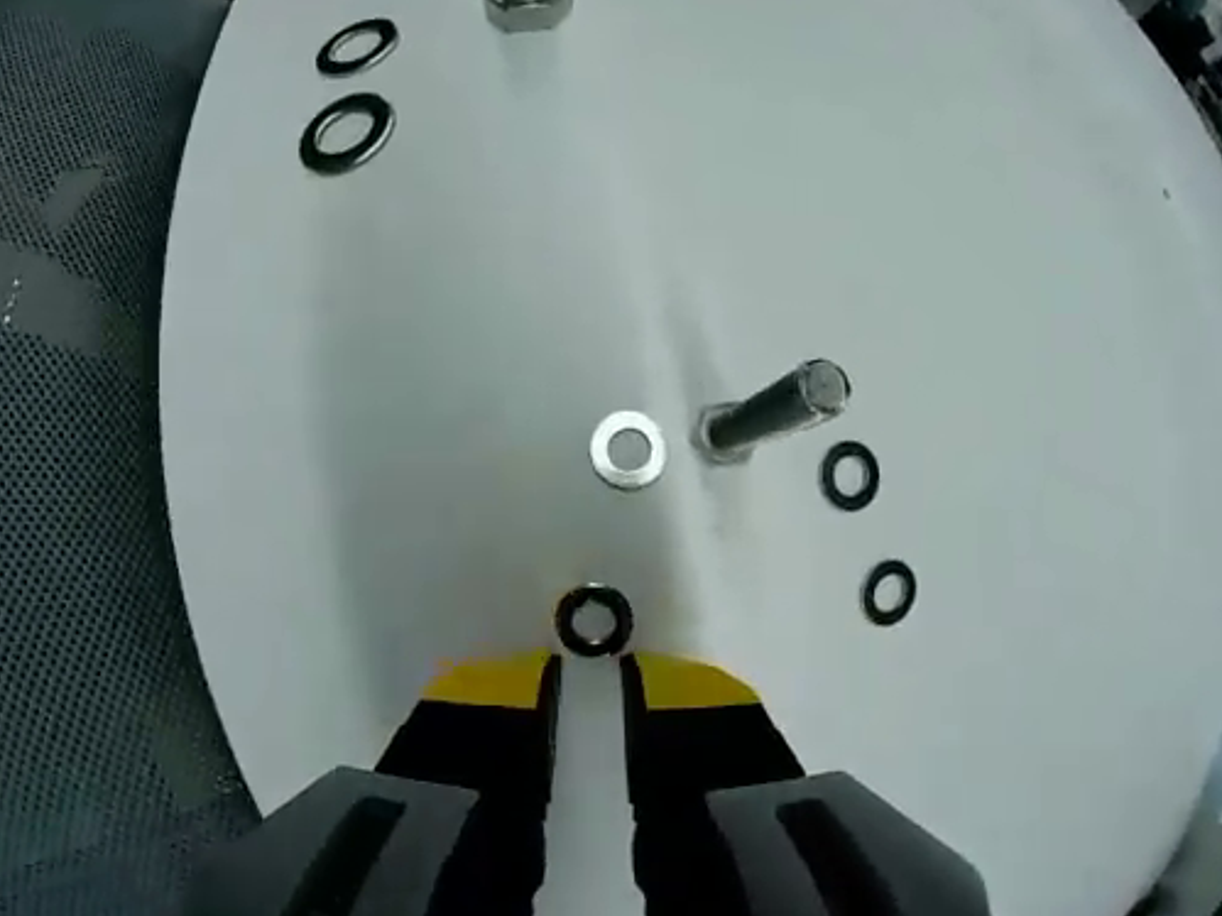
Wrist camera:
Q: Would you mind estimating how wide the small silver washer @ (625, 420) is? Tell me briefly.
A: About 1.9 centimeters.
